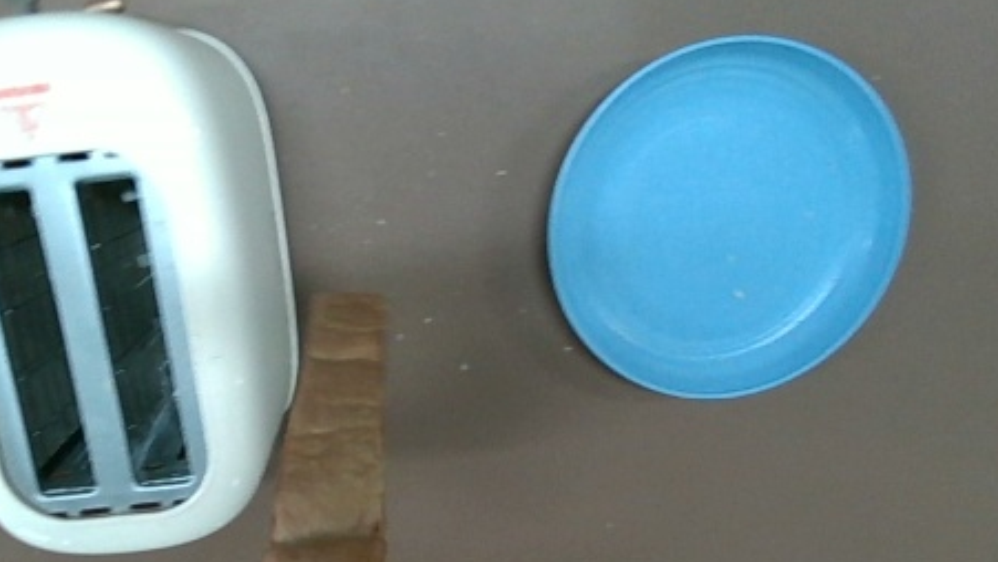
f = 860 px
### From this photo, how wide is the blue plate in centimeters? A rough figure will do.
20 centimetres or so.

### Estimate the distance from the camera to the blue plate. In centimeters, please. A rough figure will do.
The blue plate sits about 48 centimetres away.

